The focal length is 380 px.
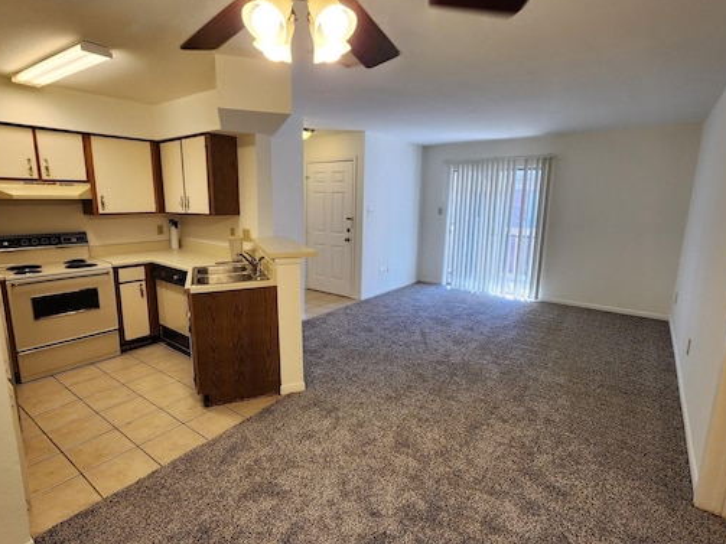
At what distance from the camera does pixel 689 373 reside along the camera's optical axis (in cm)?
271

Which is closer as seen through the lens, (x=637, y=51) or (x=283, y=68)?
(x=637, y=51)

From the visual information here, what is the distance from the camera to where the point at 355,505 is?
1.80 m

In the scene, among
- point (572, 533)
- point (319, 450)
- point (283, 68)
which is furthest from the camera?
point (283, 68)

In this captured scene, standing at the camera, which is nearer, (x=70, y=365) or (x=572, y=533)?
(x=572, y=533)

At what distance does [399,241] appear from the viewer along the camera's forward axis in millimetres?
5977

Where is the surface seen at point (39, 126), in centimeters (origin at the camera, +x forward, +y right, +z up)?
(295, -258, 116)

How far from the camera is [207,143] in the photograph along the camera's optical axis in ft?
10.8

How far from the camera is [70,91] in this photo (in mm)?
3081

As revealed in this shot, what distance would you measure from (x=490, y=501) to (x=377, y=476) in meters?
0.55

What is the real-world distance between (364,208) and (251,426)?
3.39 m

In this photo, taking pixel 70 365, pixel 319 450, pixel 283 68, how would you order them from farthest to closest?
pixel 70 365, pixel 283 68, pixel 319 450

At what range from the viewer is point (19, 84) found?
2.83 m

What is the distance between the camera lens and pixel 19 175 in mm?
2913

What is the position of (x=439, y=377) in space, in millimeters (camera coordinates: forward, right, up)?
(3098, 614, -851)

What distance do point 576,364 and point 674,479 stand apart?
1.42 meters

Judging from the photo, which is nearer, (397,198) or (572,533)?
(572,533)

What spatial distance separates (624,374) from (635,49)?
244 centimetres

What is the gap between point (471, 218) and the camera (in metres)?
5.75

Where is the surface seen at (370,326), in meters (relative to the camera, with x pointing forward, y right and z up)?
(4.26, 0.07, -0.61)

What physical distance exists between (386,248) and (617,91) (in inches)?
131

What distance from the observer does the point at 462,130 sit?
468 centimetres

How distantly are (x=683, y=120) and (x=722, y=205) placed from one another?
2.29 m
